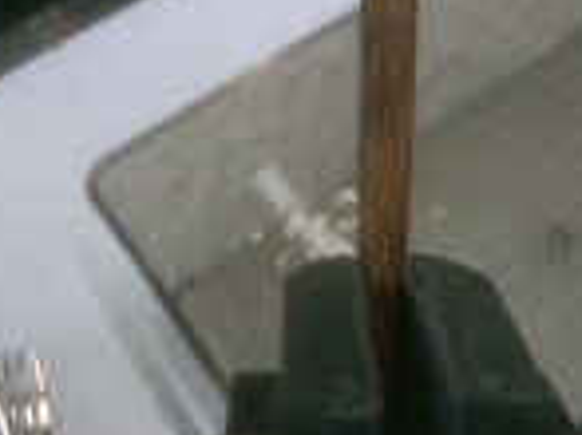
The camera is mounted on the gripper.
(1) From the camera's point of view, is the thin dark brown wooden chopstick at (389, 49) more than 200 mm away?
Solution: Nope.
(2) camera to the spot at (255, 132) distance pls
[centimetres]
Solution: 30.0 cm, roughly.
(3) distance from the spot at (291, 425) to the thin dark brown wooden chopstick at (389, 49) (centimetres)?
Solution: I get 4.2 cm.
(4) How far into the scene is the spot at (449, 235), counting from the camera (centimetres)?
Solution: About 31.9 cm.
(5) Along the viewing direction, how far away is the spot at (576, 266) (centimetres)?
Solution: I'd estimate 30.2 cm.
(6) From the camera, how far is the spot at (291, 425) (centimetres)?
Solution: The camera is 7.3 cm from the spot at (291, 425).
